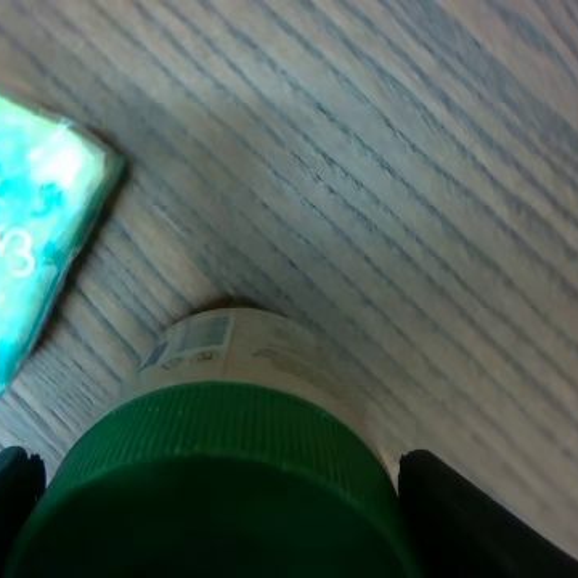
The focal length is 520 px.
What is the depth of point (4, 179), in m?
0.127
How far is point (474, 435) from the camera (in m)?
0.174
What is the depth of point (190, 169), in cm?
15.5
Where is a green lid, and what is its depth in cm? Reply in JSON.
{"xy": [220, 482], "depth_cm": 6.7}
